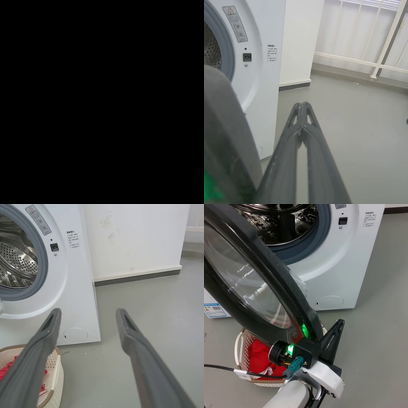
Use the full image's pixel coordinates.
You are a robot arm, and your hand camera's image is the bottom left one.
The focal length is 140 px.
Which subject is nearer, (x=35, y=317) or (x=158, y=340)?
(x=35, y=317)

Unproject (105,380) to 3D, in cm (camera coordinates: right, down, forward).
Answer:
(1.5, 30.0, 57.5)

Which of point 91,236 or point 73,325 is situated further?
point 91,236

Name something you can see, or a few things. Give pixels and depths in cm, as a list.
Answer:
- steel drum (2, 252): 75.2 cm

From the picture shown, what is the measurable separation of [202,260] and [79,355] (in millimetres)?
1370

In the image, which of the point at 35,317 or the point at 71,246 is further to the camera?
the point at 35,317

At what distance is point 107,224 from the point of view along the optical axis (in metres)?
0.915

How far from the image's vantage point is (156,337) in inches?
28.58

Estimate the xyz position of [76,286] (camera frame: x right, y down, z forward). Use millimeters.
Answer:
(-93, -67, 493)

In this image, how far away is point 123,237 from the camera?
97.2cm

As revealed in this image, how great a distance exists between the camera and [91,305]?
549mm

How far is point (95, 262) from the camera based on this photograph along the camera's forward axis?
1049 mm

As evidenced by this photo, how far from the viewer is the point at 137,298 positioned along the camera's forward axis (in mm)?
999

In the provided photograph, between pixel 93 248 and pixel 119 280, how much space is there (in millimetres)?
333

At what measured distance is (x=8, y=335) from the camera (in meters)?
0.609

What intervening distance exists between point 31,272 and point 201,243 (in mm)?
1683

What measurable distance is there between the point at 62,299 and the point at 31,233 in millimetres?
234

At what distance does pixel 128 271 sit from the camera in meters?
1.119
